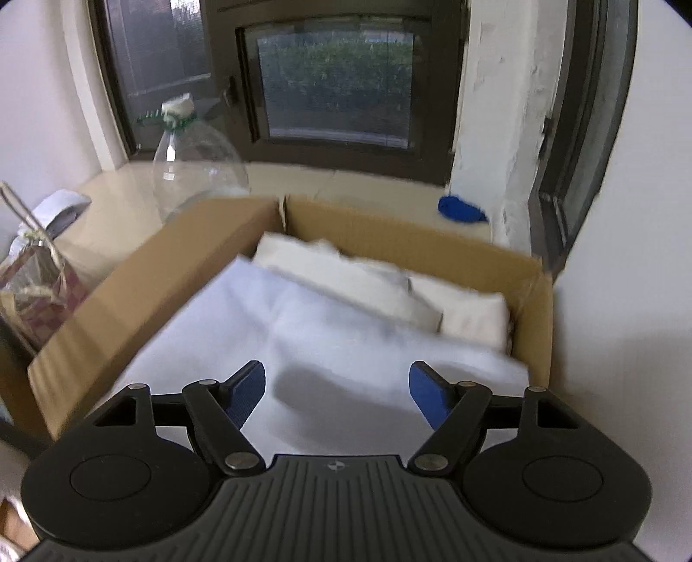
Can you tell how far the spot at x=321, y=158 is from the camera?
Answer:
100.9 centimeters
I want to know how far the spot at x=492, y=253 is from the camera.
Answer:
27.7 centimeters
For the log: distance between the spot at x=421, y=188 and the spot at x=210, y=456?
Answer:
92.5 centimeters
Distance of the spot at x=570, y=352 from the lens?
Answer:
22.2 centimeters
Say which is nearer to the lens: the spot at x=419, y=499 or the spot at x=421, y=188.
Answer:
the spot at x=419, y=499
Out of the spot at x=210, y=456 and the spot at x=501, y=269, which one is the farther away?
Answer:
the spot at x=501, y=269
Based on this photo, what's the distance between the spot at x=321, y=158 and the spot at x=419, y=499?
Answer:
107.7 centimeters
